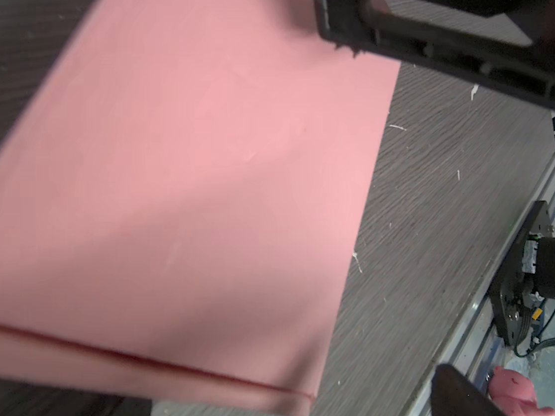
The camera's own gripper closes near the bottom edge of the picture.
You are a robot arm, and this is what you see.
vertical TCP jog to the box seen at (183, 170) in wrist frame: Up 6 cm.
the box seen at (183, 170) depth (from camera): 8 cm.
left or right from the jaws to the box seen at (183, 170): Left.
